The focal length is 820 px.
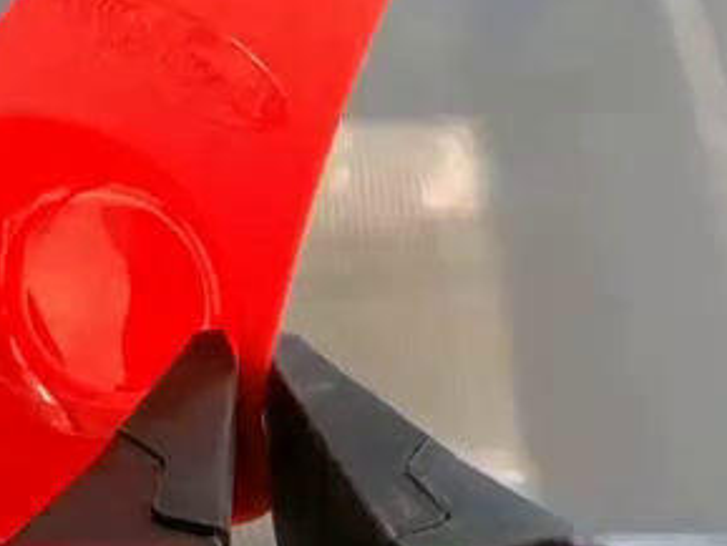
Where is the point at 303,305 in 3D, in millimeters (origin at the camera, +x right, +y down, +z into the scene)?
(-22, 11, 282)

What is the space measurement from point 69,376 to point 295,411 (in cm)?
4.4

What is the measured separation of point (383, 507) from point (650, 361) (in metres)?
0.25

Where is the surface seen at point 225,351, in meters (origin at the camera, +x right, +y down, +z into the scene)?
(-0.017, 0.009, 0.097)

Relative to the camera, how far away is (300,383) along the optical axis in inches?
3.50

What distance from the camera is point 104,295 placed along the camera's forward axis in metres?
0.11

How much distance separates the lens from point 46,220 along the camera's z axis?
106 millimetres

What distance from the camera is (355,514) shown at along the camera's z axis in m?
0.07

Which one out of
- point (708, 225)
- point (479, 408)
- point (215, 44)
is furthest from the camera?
point (708, 225)

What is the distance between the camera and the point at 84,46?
8.6 centimetres

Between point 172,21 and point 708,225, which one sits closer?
point 172,21

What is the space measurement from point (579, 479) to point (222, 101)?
228mm

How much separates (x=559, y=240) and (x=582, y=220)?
12 millimetres

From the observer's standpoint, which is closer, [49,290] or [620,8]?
[49,290]

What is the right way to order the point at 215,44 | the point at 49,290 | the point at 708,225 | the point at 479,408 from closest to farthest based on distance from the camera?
the point at 215,44 < the point at 49,290 < the point at 479,408 < the point at 708,225

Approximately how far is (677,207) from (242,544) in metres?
0.19

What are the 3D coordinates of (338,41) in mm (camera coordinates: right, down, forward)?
(-3, -24, 84)

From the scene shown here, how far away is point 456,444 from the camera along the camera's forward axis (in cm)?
27.6

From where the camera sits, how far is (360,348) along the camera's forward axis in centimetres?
28.1

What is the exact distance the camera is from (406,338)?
0.936 feet

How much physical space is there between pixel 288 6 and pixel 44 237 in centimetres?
4.8

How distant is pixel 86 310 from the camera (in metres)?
0.11

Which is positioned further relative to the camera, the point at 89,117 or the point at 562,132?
the point at 562,132
